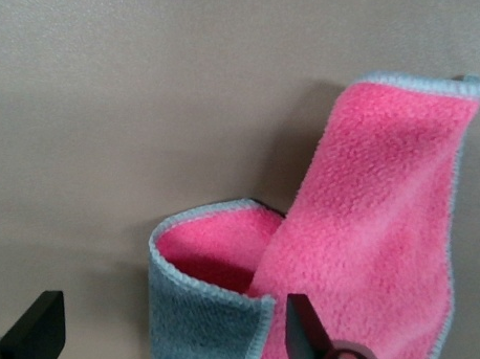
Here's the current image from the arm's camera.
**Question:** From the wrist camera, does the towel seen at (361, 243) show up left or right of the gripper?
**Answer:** My answer: right.

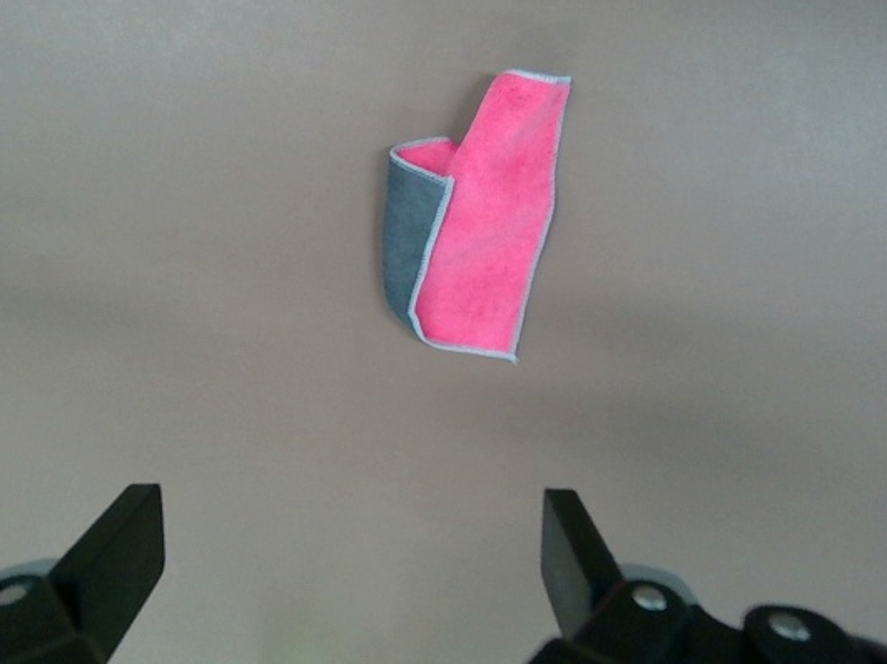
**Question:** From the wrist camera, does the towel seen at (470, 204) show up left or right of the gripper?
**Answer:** My answer: right.

